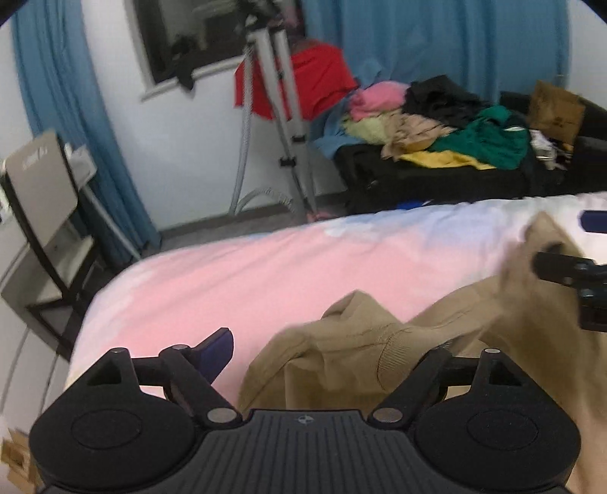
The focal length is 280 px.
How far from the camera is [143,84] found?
0.99 meters

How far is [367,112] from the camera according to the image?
2.977 feet

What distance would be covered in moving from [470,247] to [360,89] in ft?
3.06

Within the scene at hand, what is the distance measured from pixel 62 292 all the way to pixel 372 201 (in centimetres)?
113.8

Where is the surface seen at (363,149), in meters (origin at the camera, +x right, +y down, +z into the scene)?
(0.202, -0.402, 0.918)

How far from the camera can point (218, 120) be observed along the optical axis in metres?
1.15

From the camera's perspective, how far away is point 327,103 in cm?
84.6

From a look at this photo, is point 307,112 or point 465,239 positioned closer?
point 465,239

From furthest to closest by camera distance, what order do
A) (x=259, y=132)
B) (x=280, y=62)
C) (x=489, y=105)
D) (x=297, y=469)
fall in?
(x=259, y=132) → (x=489, y=105) → (x=280, y=62) → (x=297, y=469)

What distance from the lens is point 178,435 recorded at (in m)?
0.05

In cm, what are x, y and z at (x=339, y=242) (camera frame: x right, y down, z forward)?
(3.7, -2.4, 29.9)

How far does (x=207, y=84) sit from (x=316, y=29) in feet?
1.79

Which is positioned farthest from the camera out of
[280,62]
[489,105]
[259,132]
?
[259,132]

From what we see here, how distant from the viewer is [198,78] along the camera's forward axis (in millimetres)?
1014

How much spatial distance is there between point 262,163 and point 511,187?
1.08 m

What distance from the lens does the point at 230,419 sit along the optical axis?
5.8 cm

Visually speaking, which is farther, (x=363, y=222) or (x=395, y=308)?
(x=363, y=222)

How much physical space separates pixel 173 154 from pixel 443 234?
135.2 cm

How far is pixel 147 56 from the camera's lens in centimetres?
93.9

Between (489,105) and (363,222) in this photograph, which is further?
(489,105)

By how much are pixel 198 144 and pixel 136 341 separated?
123.3 cm

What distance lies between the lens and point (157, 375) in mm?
83

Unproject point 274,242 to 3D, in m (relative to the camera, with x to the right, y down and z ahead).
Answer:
(-0.034, -0.024, 0.307)
